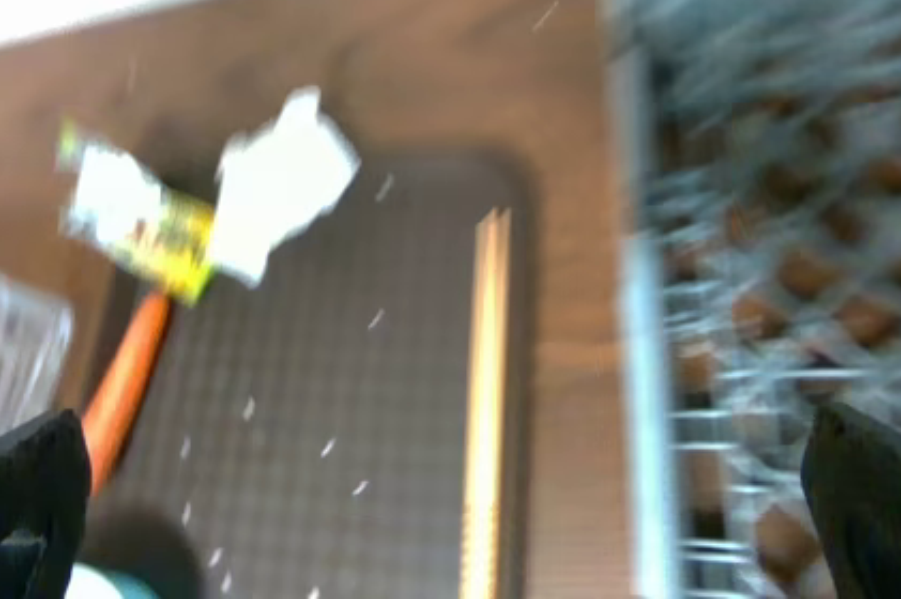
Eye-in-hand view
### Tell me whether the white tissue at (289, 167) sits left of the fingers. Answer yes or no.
yes

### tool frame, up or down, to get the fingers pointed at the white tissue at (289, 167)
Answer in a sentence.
In the gripper frame, the vertical direction toward the white tissue at (289, 167) is down.

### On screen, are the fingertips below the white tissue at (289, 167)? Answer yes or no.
Yes.

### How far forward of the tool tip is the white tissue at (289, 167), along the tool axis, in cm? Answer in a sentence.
The approach-axis offset between the TCP and the white tissue at (289, 167) is 36.7 cm.

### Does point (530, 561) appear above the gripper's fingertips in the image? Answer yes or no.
No.

